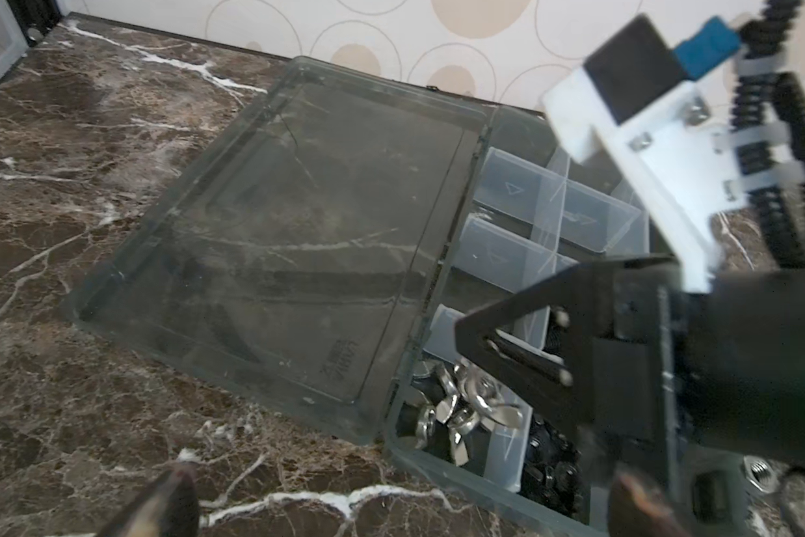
[INFO] fingertip-to-lid located at 268,280 lateral offset: left 9.2 cm
[INFO] fingertips to the lid located at 268,280 along approach axis: 20.1 cm
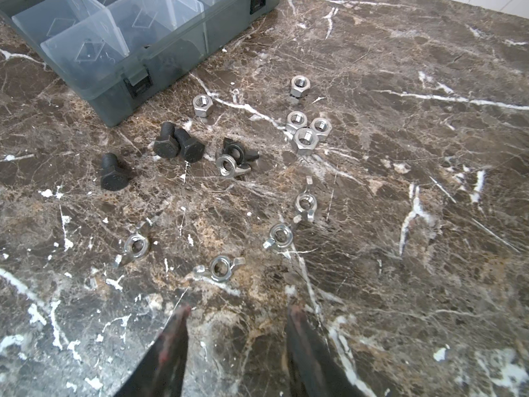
[INFO] fingertip-to-silver nut located at 299,83 lateral offset: right 7.2 cm
[INFO] fingertips to the stray nut located at 306,138 along approach axis: 17.1 cm
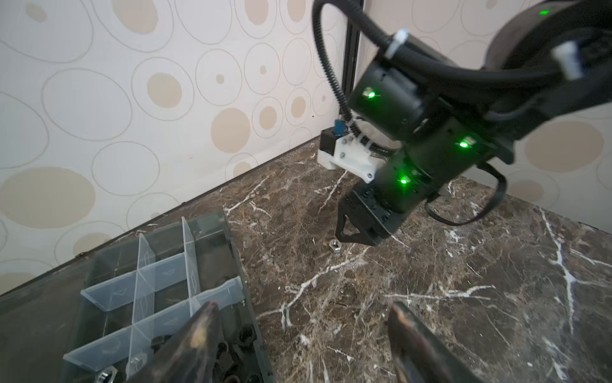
[INFO] fingertip-to-grey organizer box located at 137,285 lateral offset: left 21.9 cm
[INFO] fingertips to the grey organizer box located at 137,285 along approach axis: 13.6 cm
